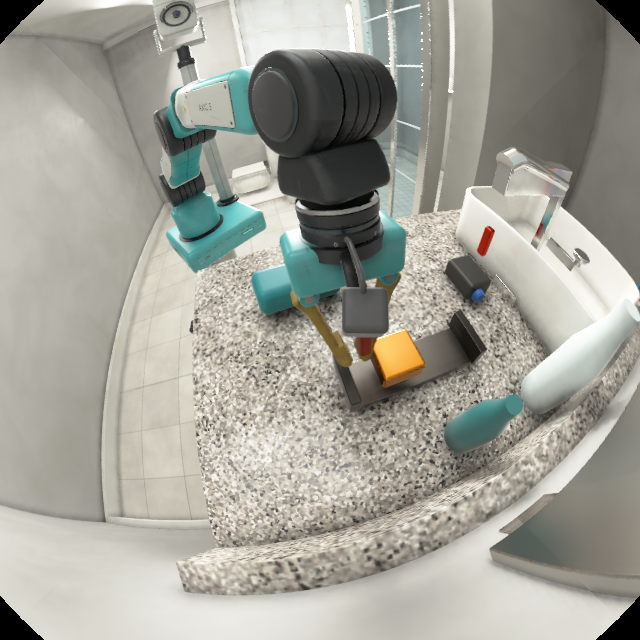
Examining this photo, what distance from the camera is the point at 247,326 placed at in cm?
45.2

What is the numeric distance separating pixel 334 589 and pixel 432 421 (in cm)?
25.4

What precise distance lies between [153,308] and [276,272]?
1.829m

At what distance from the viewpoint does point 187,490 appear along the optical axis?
38.05 inches

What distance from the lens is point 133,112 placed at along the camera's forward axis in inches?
66.51

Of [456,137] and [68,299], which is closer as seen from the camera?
[456,137]

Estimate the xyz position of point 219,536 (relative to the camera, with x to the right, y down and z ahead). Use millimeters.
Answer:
(-139, 299, 242)

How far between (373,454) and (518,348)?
32.0 centimetres

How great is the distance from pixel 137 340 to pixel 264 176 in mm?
2141

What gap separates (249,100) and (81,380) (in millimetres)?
1734

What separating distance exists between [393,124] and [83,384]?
2417mm

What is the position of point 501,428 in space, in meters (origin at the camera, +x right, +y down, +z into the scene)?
(0.189, 0.113, 0.201)

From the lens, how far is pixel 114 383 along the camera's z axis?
1289 mm

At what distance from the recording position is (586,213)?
3.281 feet

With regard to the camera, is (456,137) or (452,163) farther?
(452,163)

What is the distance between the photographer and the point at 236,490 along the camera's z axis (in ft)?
0.936

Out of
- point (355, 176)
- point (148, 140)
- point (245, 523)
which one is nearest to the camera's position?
point (355, 176)

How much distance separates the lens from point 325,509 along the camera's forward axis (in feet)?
0.868

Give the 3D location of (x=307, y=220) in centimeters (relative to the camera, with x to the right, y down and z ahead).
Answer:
(-0.9, -6.8, 16.6)

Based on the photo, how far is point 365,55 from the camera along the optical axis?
95 millimetres

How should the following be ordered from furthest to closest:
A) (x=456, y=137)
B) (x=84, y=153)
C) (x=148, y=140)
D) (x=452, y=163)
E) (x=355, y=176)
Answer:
(x=148, y=140) > (x=84, y=153) > (x=452, y=163) > (x=456, y=137) > (x=355, y=176)

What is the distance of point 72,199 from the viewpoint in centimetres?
106.9

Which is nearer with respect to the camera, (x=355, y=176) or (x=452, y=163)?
(x=355, y=176)
